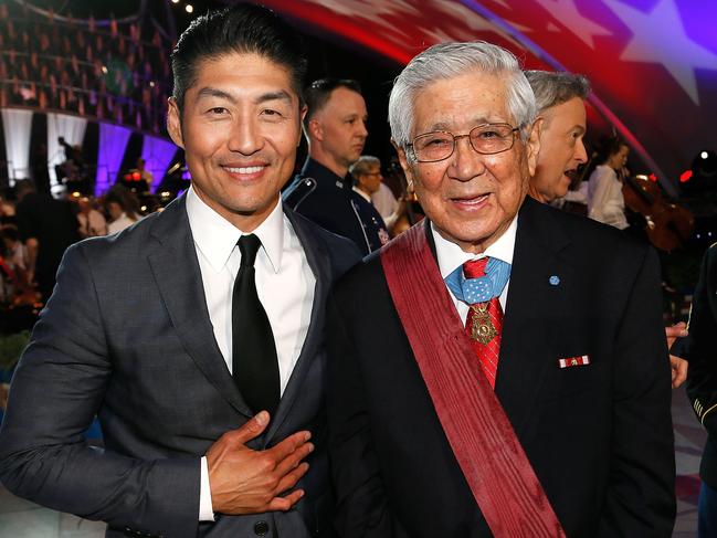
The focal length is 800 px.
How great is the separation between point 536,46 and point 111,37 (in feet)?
35.7

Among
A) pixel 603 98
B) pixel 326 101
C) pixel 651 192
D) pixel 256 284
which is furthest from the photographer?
pixel 603 98

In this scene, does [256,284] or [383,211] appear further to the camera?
[383,211]

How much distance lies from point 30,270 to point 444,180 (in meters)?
6.77

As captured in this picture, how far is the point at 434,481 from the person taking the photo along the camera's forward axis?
1.57 metres

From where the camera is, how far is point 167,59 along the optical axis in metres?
18.3

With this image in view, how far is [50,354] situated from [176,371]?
251 millimetres

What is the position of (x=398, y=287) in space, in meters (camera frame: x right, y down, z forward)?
(0.08, 0.04, 1.67)

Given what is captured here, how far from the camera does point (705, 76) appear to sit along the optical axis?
11.3 metres

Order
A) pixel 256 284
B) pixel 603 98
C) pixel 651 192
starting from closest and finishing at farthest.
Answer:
pixel 256 284 → pixel 651 192 → pixel 603 98

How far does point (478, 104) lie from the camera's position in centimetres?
159

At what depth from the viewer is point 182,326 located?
1.67 m

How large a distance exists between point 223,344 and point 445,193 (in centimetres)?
58

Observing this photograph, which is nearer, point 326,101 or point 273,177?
point 273,177

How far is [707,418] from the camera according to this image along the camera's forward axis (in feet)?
7.29

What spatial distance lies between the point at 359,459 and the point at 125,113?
20.4m

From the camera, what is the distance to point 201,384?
5.48 feet

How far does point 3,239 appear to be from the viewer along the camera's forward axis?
816 cm

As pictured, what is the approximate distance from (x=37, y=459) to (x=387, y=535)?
715 millimetres

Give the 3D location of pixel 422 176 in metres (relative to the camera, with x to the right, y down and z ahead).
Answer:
(0.13, -0.19, 1.65)

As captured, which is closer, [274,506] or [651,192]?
[274,506]

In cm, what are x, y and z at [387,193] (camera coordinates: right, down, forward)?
(34, -88, 937)

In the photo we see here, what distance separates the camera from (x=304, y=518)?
5.78 feet
